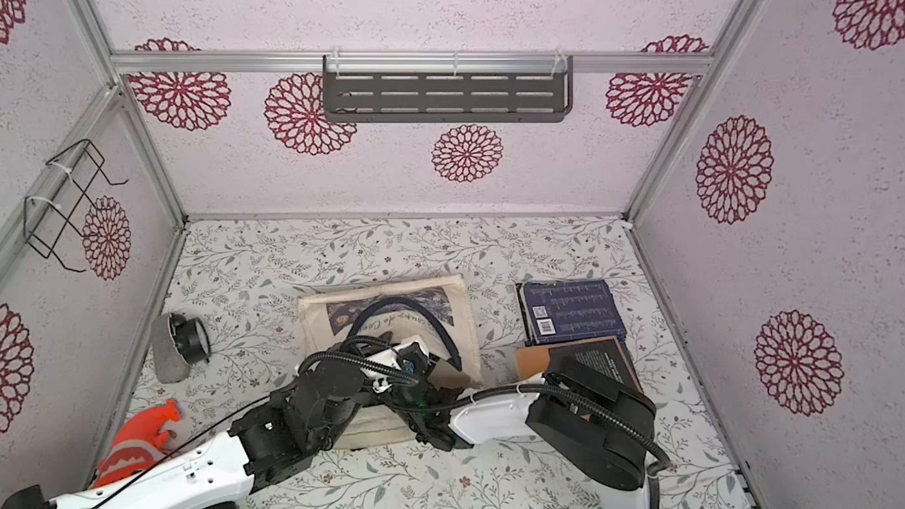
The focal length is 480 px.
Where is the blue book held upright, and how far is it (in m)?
(549, 308), 0.996 m
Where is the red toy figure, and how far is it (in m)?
(139, 443), 0.795 m
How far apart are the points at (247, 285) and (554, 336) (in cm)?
67.8
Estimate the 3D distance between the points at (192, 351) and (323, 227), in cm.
44.8
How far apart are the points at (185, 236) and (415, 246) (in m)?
0.582
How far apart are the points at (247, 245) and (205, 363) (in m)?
0.323
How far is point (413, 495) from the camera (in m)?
0.817
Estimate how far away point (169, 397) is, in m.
0.928
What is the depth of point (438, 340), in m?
0.772
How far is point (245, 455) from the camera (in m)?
0.519
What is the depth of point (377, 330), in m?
0.765
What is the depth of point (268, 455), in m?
0.528
